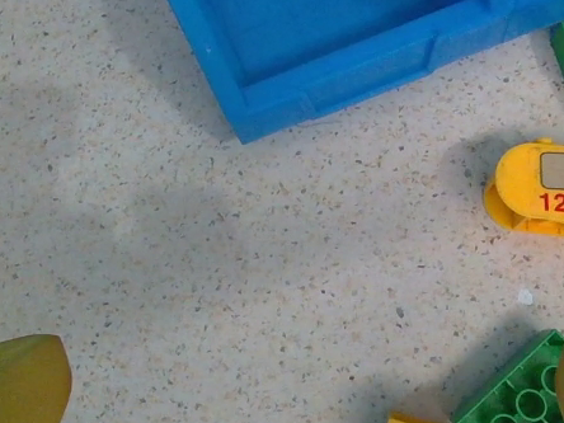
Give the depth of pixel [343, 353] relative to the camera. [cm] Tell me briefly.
About 26 centimetres from the camera.

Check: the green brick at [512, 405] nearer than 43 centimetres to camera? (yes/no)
Yes

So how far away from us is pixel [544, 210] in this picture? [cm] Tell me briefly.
Maybe 23 centimetres.

